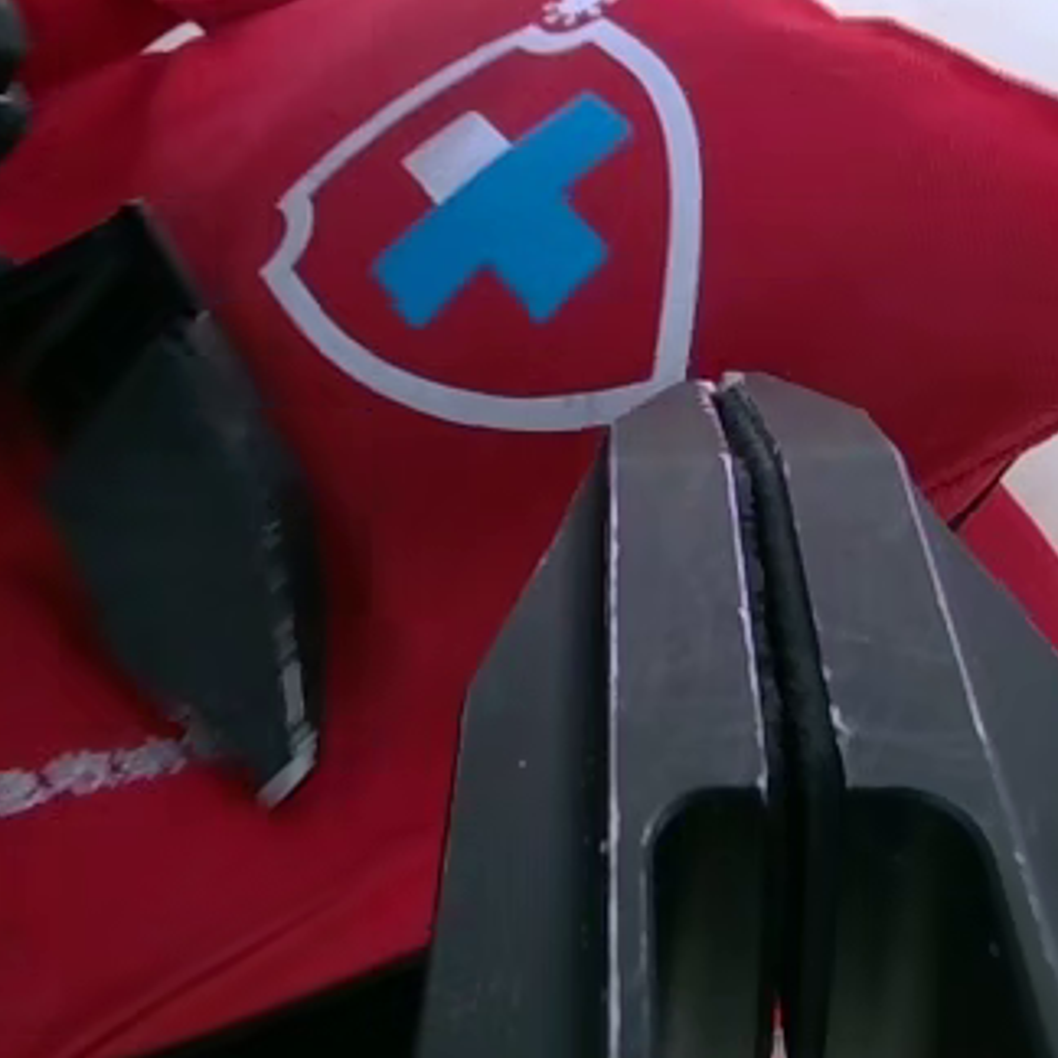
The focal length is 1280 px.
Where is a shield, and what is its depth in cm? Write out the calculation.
Position in the image: (563, 370)
Endpoints: (331, 361), (698, 141)
Size in the image = sqrt((698 - 331)^2 + (361 - 141)^2) = 428 px
Physical size ≈ 4.8 cm
Distance = focal length * physical size / size in the image = 1280 * 4.8 / 428 = 14.4 cm
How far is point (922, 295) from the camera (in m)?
0.121
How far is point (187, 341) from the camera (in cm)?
14.8
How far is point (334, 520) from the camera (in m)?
0.135
